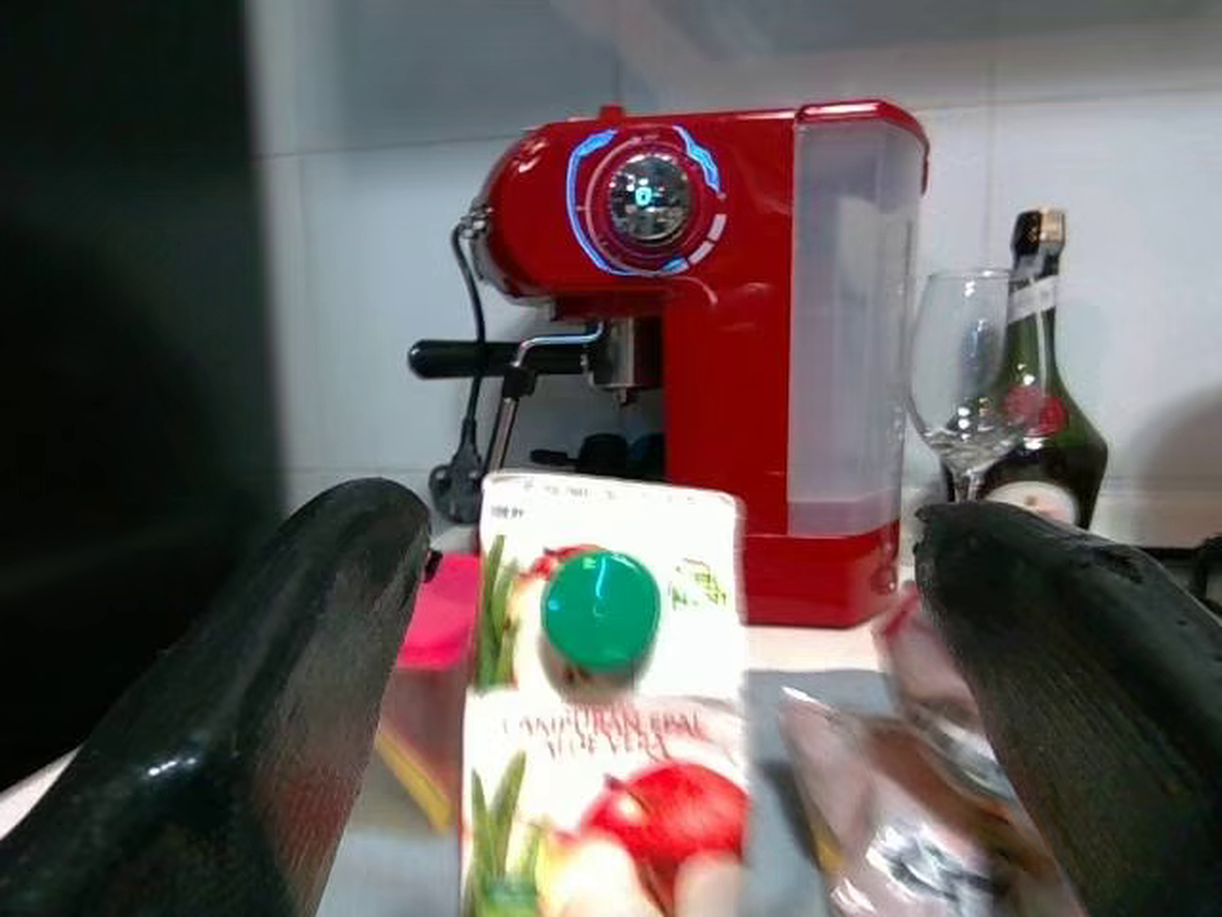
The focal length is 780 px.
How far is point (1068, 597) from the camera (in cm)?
7.2
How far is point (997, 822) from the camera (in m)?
0.187
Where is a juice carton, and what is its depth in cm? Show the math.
Location: (602, 717)
Edge pixels: (466, 694), (741, 694)
Span in pixels = 741 - 466 = 275 px
Actual span ≈ 6.7 cm
Depth = focal length × actual span / span in pixels = 780 × 6.7 / 275 = 19.0 cm
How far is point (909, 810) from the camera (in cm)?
20.0
